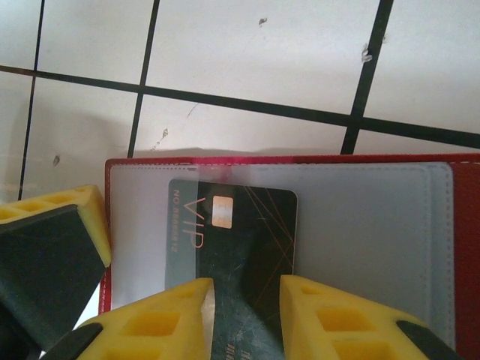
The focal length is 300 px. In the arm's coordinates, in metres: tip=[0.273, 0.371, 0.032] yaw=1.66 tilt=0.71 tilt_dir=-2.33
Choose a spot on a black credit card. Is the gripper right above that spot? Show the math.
Black credit card: at (240, 233)
Spot straight below the gripper: (262, 283)
Gap right in the picture: about -0.009 m
Gap up in the picture: about 0.017 m
Picture right, in the arm's axes = (cos(yaw), sin(yaw)) = (cos(1.66), sin(1.66)) = (-0.089, 0.996)
Picture up, in the arm's axes = (-sin(yaw), cos(yaw)) = (-0.996, -0.089)
Move = gap right * picture right + gap up * picture up = -0.009 * (-0.089, 0.996) + 0.017 * (-0.996, -0.089) = (-0.016, -0.010) m
Target = tip + move = (0.273, 0.371) + (-0.016, -0.010) = (0.257, 0.361) m
Distance to move = sqrt((-0.016)^2 + (-0.010)^2) = 0.019 m
Lined up (within 0.02 m)? 0.019 < 0.02, so yes
